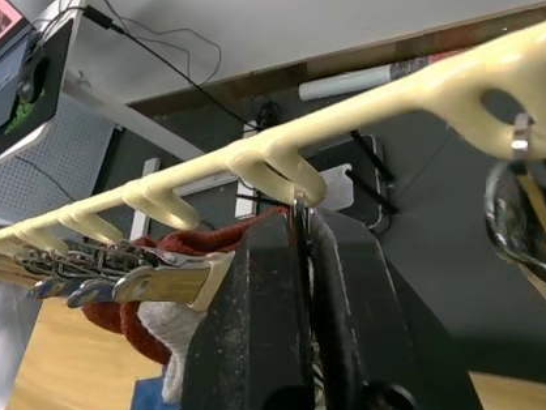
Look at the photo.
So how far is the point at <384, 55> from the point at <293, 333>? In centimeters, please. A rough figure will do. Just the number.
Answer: 118
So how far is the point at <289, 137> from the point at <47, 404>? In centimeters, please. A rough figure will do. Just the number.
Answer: 68
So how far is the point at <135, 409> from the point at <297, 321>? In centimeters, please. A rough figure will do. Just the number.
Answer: 43
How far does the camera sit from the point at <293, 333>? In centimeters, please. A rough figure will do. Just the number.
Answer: 6
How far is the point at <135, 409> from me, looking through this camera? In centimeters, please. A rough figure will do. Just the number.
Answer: 44
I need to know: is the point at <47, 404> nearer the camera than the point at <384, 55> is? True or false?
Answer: true
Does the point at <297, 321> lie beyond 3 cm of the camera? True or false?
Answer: true
